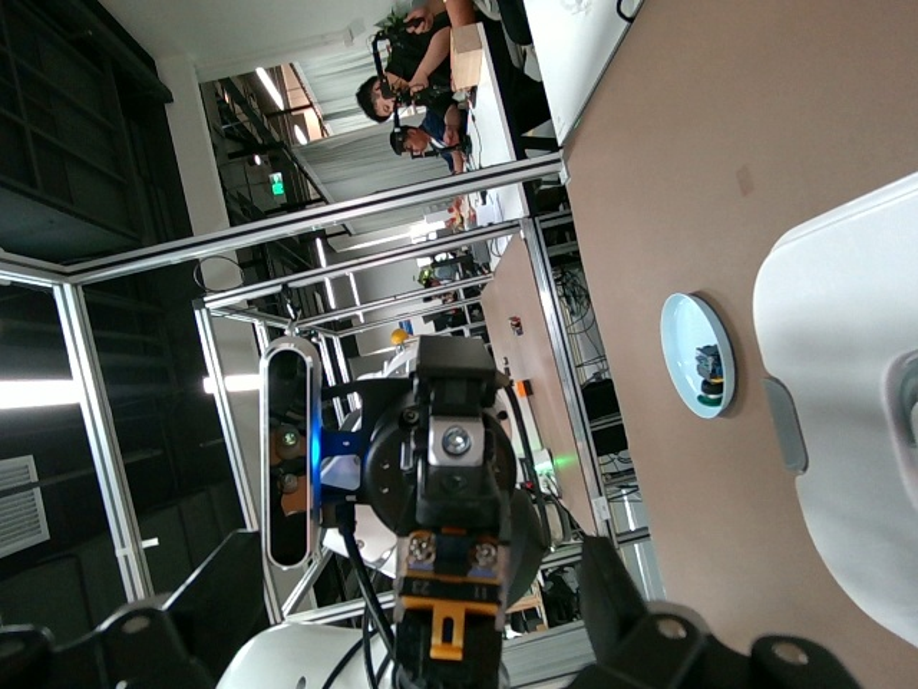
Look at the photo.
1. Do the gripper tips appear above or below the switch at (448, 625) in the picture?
Above.
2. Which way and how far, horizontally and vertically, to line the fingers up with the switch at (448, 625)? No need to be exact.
Right: 0.01 m; down: 0.07 m.
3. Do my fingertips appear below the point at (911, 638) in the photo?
No.
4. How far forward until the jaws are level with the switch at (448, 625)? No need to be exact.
0.06 m.
